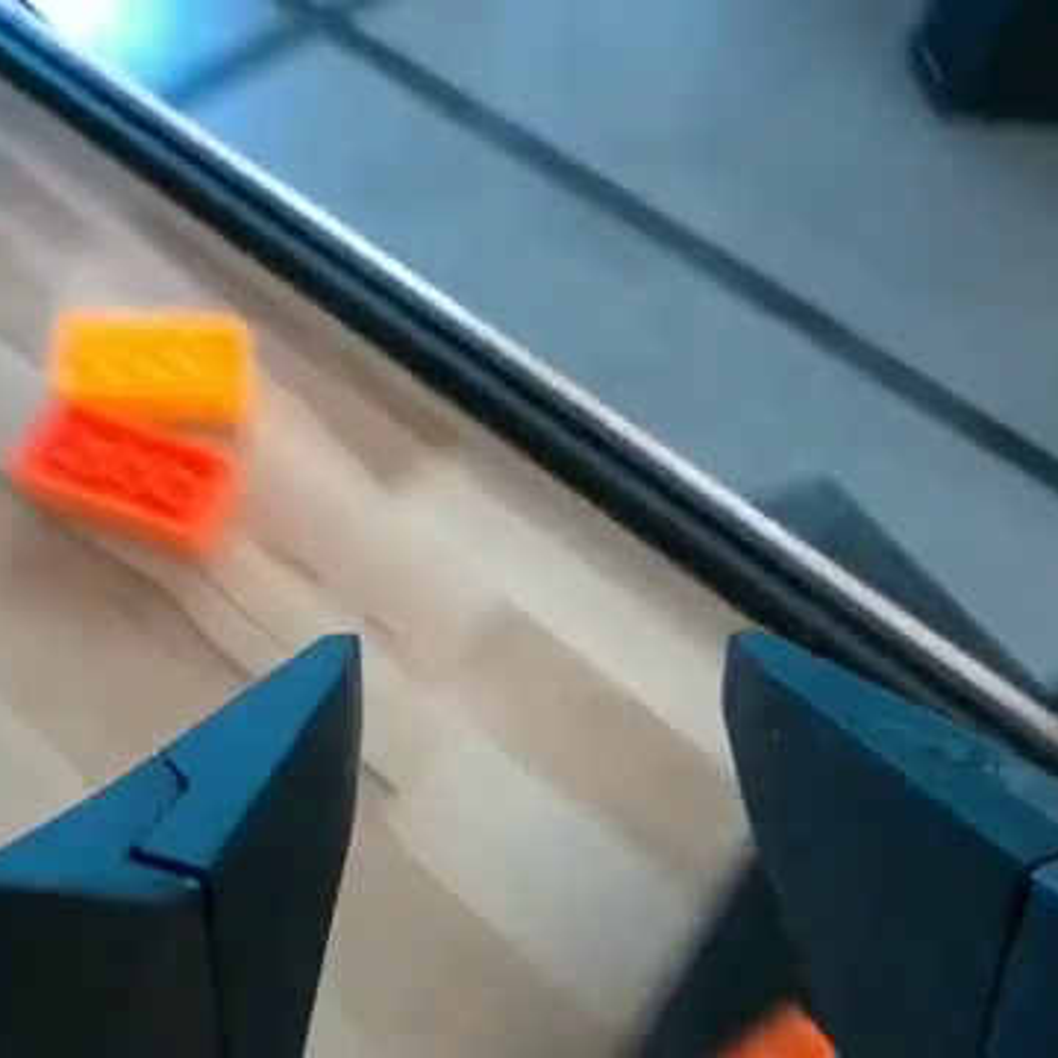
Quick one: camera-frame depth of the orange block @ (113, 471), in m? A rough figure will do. About 0.31 metres.
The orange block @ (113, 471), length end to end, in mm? About 71 millimetres.
